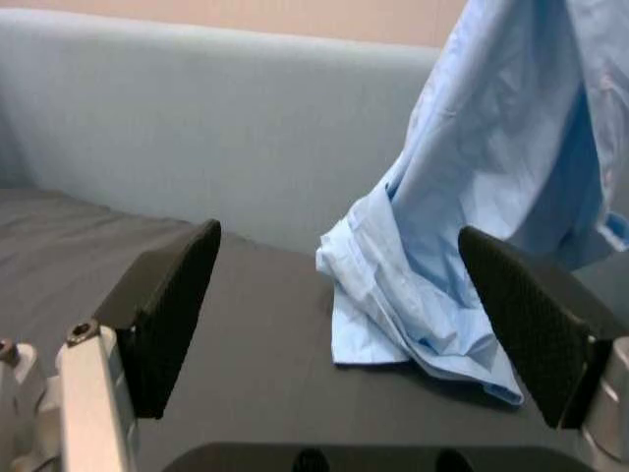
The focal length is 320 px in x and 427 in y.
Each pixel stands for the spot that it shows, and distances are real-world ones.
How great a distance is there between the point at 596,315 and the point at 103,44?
2.148 feet

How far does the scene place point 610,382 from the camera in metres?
0.07

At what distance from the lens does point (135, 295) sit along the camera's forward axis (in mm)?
86

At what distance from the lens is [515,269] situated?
9.7 centimetres

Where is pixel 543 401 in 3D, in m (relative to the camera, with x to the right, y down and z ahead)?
(0.065, 0.034, 0.088)

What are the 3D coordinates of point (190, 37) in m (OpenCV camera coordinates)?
(-0.185, -0.229, 0.483)

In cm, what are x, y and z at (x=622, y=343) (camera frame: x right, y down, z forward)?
(7.1, 1.8, 7.2)

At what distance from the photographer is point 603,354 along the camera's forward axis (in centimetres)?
7.3

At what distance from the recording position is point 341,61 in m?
0.44

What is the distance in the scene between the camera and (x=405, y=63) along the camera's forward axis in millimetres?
416

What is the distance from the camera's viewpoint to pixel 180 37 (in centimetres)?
48.4

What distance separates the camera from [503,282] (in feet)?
0.34

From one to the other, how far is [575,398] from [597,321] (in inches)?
0.61

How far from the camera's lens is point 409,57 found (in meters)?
0.42
